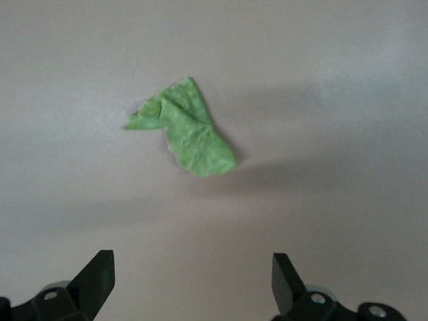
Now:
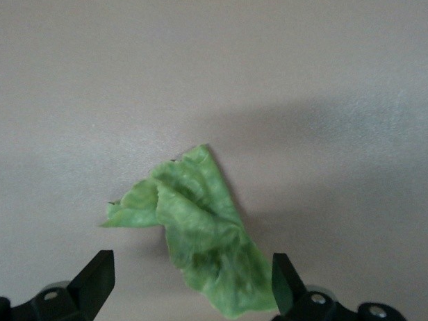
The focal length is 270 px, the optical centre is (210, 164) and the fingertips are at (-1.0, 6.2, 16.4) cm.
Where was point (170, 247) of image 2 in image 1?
[168, 140]
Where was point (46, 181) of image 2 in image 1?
[84, 99]
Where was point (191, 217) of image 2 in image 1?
[181, 118]
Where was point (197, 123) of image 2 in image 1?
[186, 63]
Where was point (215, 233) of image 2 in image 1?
[196, 129]
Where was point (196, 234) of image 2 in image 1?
[184, 129]
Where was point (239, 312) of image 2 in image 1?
[208, 172]
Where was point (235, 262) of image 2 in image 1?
[207, 145]
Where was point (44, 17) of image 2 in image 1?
out of view
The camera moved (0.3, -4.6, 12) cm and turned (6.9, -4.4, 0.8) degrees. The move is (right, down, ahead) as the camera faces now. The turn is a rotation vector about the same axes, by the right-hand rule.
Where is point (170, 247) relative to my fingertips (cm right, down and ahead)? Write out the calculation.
Match in image 1: (168, 140)
Lens distortion: small
Corrected for the turn = (168, 140) rotated by (-6.9, 4.4, -0.8) degrees = (189, 173)
Parallax in y = 173 - 247 = -74 px
Pixels from centre = 173 - 164 = 9 px
Depth = (focal length * move down - pixels from centre * move ahead) / parallax = (270 * (-4.6) - 9 * 12) / (-74) = (-1242 - 108) / (-74) = -1350 / (-74) = 18.2 cm
Right of the camera = (x - centre x) * depth / focal length = (170 - 210) * 18.2 / 270 = -2.7 cm
Down from the camera = (y - centre y) * depth / focal length = (247 - 164) * 18.2 / 270 = 5.6 cm
From the fingertips = (right, down, depth) - fingertips = (-2.7, 5.6, 18.2) - (-1.0, 6.2, 16.4) = (-1.7, -0.6, 1.8) cm
Between the fingers? no
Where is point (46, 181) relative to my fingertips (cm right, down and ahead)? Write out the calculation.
Match in image 1: (84, 99)
Lens distortion: small
Corrected for the turn = (84, 99) rotated by (-6.9, 4.4, -0.8) degrees = (110, 136)
Parallax in x = 110 - 46 = 64 px
Pixels from centre = 110 - 210 = -100 px
Depth = (focal length * move right - pixels from centre * move ahead) / parallax = (270 * 0.3 - (-100) * 12) / 64 = (81 - (-1200)) / 64 = 1281 / 64 = 20.0 cm
Right of the camera ≈ -12.3 cm
Down from the camera ≈ 1.3 cm
From the fingertips = (right, down, depth) - fingertips = (-12.3, 1.3, 20.0) - (-1.0, 6.2, 16.4) = (-11.3, -4.9, 3.6) cm
Between the fingers? no
